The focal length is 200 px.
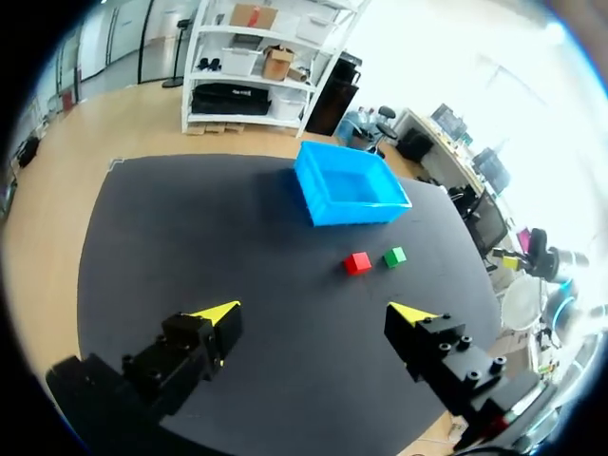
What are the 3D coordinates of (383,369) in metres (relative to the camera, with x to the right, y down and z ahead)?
(0.115, 0.224, 0.257)

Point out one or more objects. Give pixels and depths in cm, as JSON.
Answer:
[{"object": "box", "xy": [356, 212], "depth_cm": 35.7}, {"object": "red cube", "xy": [358, 263], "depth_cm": 31.9}]

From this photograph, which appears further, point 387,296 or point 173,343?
point 387,296

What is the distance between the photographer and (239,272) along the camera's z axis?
0.857ft

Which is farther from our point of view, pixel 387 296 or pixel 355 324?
pixel 387 296

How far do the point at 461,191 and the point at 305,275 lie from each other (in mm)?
2103

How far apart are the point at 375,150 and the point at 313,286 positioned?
243.9 centimetres

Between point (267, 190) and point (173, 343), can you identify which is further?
point (267, 190)

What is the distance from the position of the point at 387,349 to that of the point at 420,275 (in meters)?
0.20

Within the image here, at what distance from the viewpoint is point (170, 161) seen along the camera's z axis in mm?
303

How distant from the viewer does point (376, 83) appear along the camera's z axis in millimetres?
1790

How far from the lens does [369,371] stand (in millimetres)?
247

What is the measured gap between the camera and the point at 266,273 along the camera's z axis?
27.7 cm

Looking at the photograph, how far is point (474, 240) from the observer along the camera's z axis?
48.98 inches

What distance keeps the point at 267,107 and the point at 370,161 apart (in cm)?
151.3

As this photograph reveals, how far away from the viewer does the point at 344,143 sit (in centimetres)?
210.4

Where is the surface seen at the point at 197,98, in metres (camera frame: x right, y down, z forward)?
(-0.954, -1.105, 1.164)

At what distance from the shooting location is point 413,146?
8.186 ft
